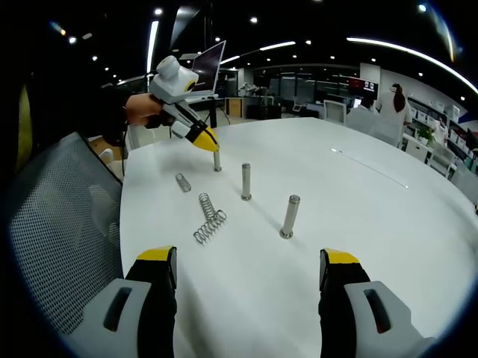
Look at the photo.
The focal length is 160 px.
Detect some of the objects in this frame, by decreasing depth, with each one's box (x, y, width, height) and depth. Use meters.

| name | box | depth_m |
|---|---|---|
| black monitor | [253, 75, 17, 12] | 4.829 |
| white chair | [292, 96, 13, 17] | 4.438 |
| white chair | [323, 100, 24, 25] | 2.000 |
| white chair | [346, 108, 35, 27] | 0.896 |
| black monitor | [191, 41, 35, 54] | 0.552 |
| metal spring | [199, 192, 17, 29] | 0.227 |
| metal spring | [193, 210, 34, 34] | 0.191 |

